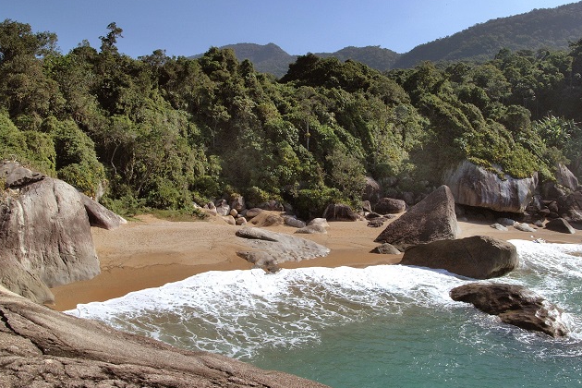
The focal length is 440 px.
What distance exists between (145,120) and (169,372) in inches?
889

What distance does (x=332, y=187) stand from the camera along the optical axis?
27944 millimetres

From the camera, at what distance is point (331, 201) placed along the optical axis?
2607cm

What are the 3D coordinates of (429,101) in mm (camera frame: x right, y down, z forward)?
(12390, -8329, 39310)

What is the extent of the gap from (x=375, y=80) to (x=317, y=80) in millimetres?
5560

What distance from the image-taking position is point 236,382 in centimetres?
483

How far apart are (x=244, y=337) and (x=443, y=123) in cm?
3019

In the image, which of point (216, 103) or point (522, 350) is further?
point (216, 103)

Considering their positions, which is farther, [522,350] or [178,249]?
[178,249]

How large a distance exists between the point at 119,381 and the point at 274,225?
61.3 ft

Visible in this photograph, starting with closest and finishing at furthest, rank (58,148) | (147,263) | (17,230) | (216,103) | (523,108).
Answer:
(17,230)
(147,263)
(58,148)
(216,103)
(523,108)

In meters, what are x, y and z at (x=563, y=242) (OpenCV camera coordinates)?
(14.56, 2.60, 23.36)

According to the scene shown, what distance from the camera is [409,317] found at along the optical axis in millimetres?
11428

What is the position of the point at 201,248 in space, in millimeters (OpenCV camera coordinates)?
(-3405, 2099, 16580)

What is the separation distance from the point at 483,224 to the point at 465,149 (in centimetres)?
595

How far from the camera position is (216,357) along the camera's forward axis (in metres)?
6.07

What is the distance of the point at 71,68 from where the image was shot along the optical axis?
78.3ft

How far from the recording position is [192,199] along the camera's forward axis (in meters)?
24.5

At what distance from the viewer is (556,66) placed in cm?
5288

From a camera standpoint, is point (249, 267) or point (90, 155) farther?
point (90, 155)

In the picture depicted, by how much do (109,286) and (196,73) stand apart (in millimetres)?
20488

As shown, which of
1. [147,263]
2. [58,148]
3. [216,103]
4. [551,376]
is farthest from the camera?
[216,103]

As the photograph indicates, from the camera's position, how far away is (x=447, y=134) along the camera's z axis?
3400 cm
